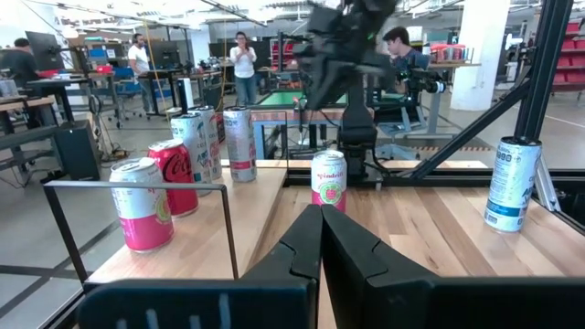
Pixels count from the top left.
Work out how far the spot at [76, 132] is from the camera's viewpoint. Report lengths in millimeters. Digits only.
3046
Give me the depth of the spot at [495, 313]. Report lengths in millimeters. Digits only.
36
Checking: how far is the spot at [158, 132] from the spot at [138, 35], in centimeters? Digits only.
146
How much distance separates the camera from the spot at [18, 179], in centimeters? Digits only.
323
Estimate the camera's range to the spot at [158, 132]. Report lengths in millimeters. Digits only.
4339
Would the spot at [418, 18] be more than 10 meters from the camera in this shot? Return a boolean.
False
